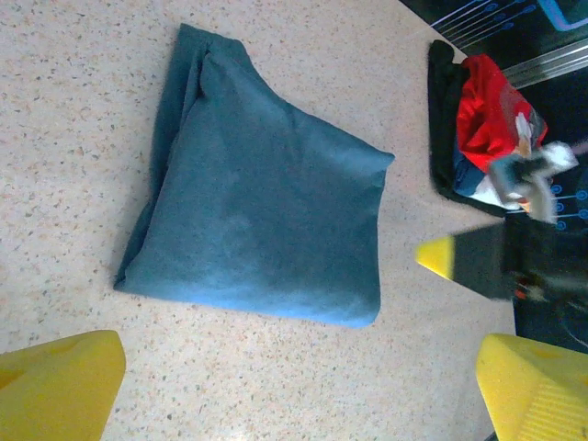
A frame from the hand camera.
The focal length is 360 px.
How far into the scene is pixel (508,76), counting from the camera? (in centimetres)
Estimated at 76.6 cm.
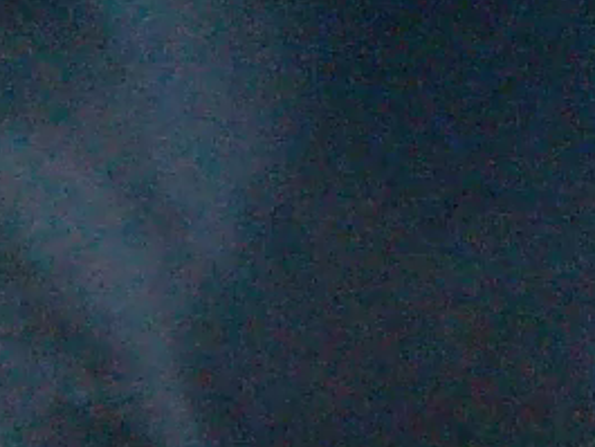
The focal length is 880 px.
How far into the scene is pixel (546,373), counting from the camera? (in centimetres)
Estimated at 8.3 cm.
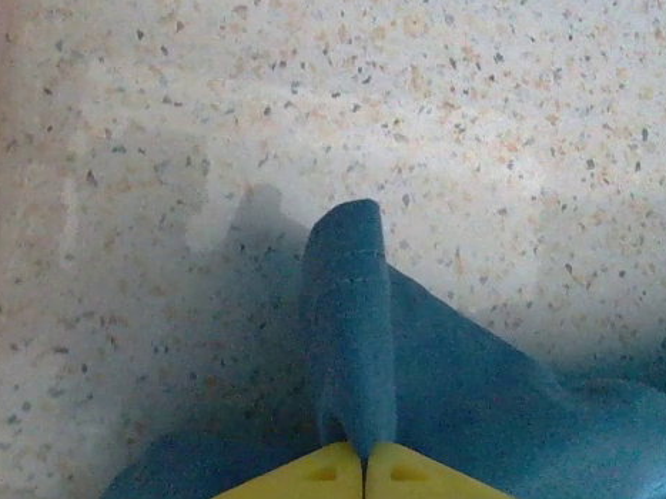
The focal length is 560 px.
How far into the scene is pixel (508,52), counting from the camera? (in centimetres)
Estimated at 17.9 cm.
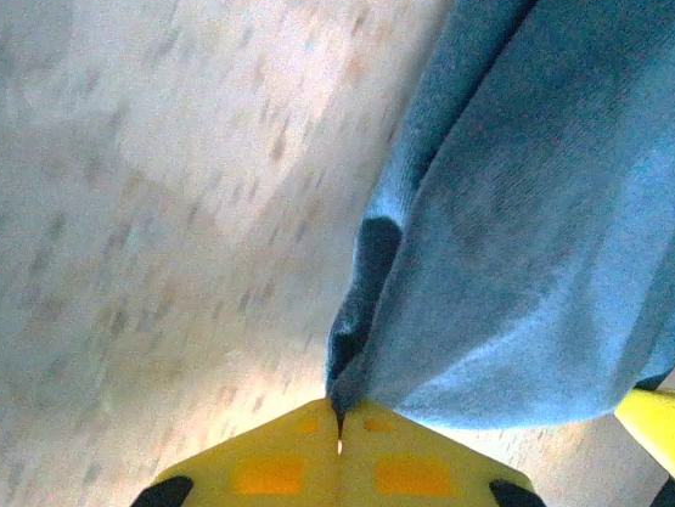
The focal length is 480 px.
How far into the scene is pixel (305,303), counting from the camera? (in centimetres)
Estimated at 10.2 cm.
